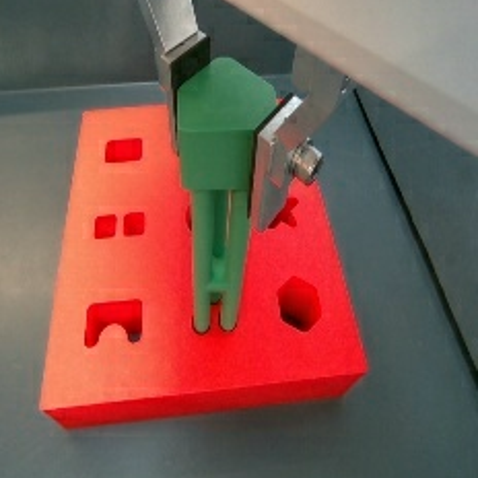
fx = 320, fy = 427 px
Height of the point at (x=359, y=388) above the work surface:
0 cm.
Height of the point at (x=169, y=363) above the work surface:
5 cm.
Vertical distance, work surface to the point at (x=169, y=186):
5 cm.
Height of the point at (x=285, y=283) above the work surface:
5 cm.
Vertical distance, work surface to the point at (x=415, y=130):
4 cm.
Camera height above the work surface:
27 cm.
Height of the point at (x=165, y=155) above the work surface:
5 cm.
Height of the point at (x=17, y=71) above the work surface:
2 cm.
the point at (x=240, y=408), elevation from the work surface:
0 cm.
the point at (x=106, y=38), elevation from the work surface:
5 cm.
